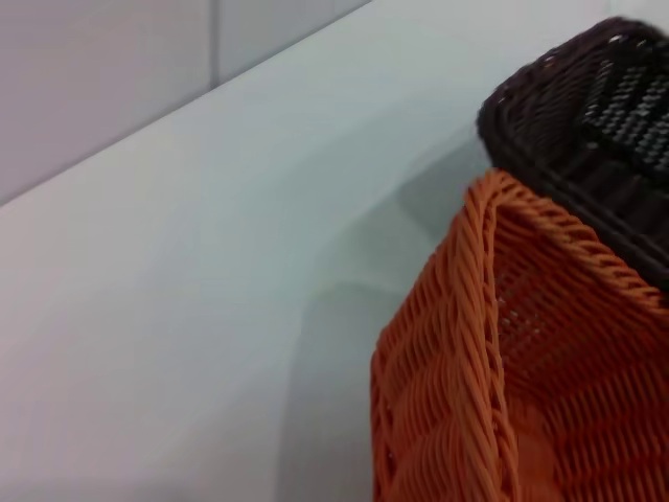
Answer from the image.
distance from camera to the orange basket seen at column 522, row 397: 0.40m
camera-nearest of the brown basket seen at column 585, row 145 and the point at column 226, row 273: the point at column 226, row 273
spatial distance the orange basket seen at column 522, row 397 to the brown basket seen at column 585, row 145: 0.26m
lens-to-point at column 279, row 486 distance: 0.35m
